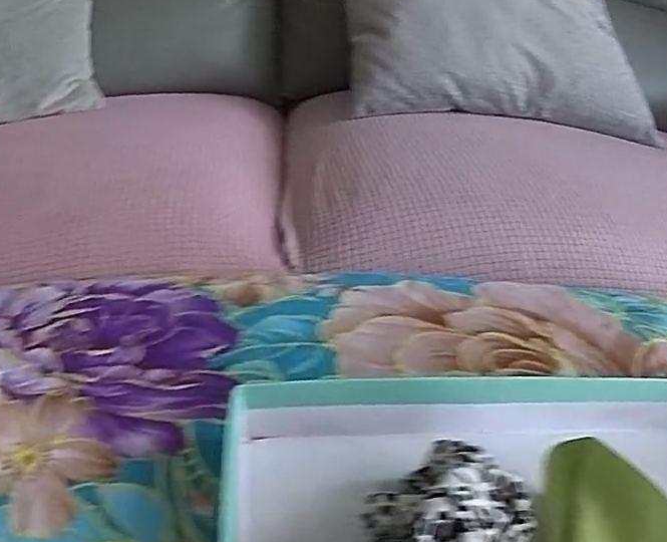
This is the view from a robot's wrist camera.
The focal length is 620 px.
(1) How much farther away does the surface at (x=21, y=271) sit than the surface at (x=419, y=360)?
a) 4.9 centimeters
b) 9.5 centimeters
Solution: b
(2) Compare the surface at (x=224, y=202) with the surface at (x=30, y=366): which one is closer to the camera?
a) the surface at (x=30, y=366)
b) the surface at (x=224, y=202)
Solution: a
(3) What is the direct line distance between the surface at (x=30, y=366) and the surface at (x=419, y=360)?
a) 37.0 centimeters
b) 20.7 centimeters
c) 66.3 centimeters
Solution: b
